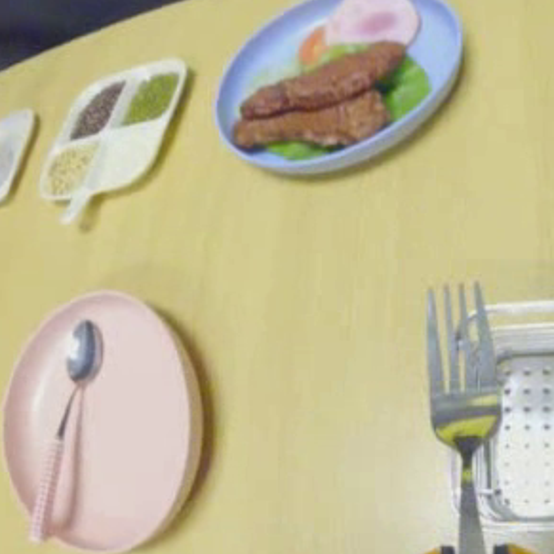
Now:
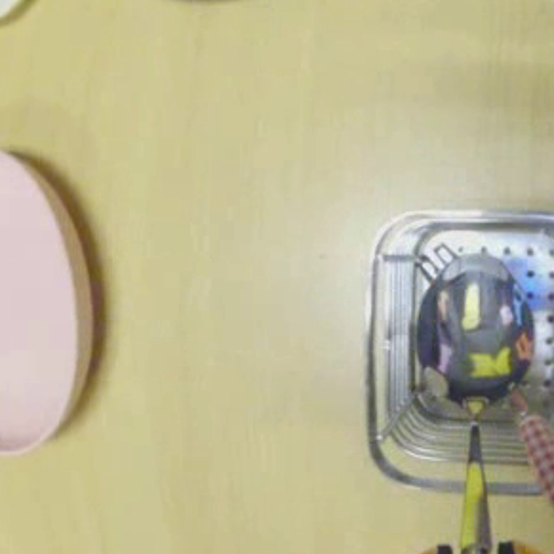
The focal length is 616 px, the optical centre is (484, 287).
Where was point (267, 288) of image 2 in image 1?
[362, 420]
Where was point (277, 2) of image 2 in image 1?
[367, 183]
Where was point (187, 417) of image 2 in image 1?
[280, 534]
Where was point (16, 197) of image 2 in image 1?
[137, 337]
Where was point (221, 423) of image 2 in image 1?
[313, 540]
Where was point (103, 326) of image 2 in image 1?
[210, 455]
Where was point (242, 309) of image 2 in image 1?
[339, 438]
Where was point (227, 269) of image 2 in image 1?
[327, 404]
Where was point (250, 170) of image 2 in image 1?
[348, 322]
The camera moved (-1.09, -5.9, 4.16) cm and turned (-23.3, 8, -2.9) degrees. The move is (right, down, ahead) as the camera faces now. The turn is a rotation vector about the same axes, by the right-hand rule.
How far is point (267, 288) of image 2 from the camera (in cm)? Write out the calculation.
Same point in image 1: (362, 420)
Lens distortion: too large to triangulate
Depth by eye ≈ 30.4 cm
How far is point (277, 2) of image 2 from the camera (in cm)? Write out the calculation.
Same point in image 1: (367, 183)
Lens distortion: too large to triangulate
Depth by eye ≈ 29.7 cm
